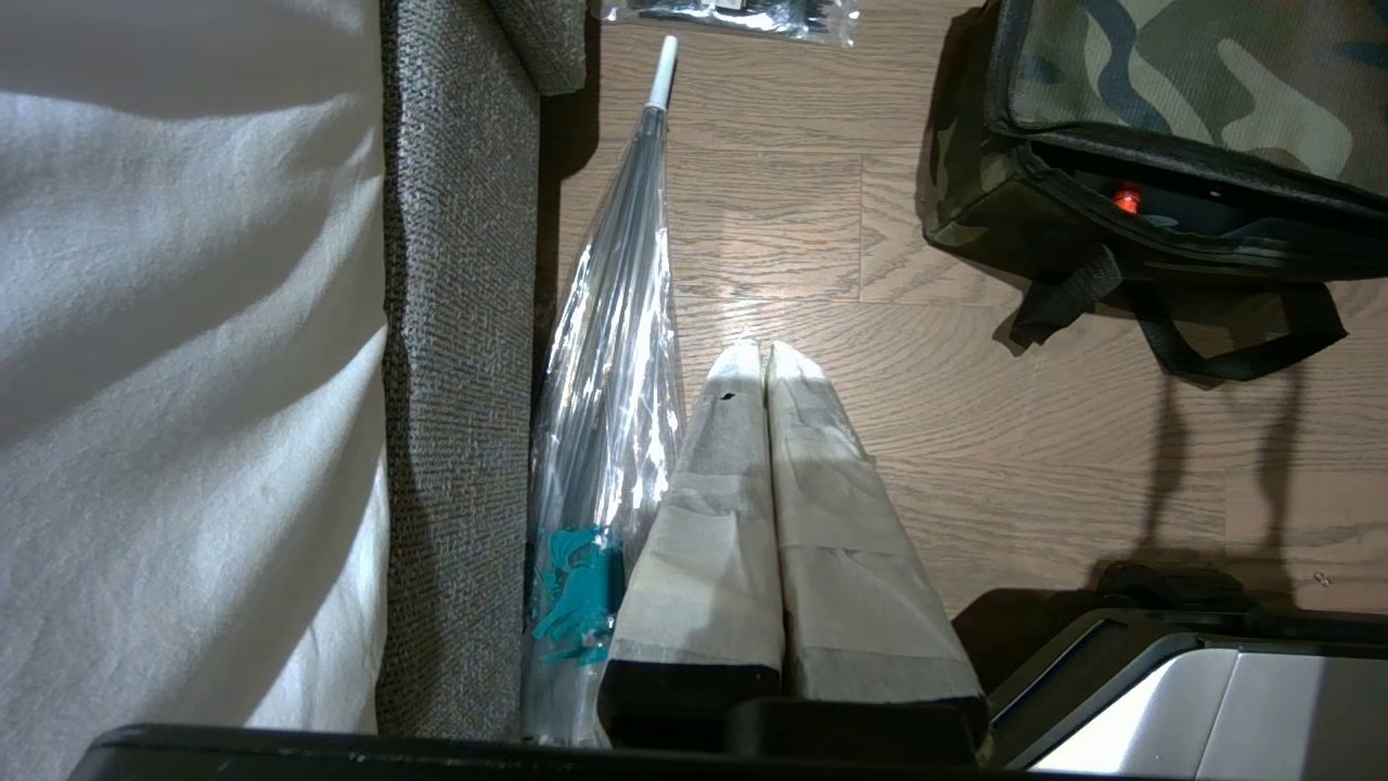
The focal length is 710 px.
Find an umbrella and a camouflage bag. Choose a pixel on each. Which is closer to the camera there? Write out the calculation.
Umbrella: at (609, 410), depth ~ 56.5 cm
Camouflage bag: at (1158, 128), depth ~ 42.9 cm
Depths: 42.9 < 56.5
Closer: camouflage bag
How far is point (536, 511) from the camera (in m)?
0.543
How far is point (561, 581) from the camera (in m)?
0.525
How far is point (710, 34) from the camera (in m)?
0.633
